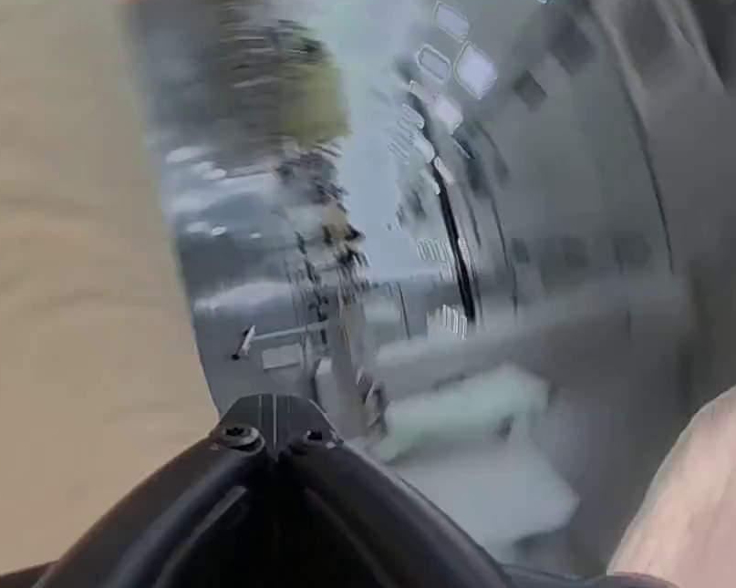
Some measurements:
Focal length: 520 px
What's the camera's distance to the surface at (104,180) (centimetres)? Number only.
75.6
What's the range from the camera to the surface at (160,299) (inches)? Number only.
39.4
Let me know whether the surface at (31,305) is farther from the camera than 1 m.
No
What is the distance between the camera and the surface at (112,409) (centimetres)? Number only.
72.6
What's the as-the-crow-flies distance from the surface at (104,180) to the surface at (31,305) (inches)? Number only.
12.3
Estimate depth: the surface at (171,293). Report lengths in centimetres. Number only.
108.3
